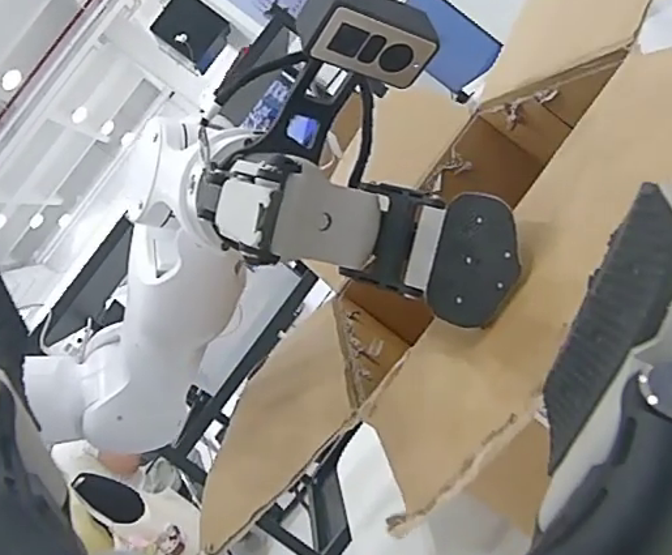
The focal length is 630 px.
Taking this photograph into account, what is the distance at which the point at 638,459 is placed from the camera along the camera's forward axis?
0.238 ft

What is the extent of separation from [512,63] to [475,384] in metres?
0.33

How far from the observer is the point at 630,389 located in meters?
0.08

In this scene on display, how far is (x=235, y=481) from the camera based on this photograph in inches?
16.06

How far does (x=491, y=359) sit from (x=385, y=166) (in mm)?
391

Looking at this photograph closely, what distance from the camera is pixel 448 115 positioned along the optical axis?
0.61 m

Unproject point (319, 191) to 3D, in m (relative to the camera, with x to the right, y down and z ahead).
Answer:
(-0.009, -0.035, 0.289)

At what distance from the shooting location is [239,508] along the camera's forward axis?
1.237ft

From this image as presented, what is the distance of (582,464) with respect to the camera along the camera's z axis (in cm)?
7.9

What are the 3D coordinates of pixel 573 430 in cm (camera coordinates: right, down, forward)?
(3.1, 2.1, 8.7)

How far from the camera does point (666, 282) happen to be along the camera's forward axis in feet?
0.27

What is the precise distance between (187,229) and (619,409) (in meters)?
0.34

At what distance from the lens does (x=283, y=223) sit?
11.16 inches

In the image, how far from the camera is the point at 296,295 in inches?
44.54

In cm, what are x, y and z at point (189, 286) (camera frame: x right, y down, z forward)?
(-9.9, 1.1, 42.4)
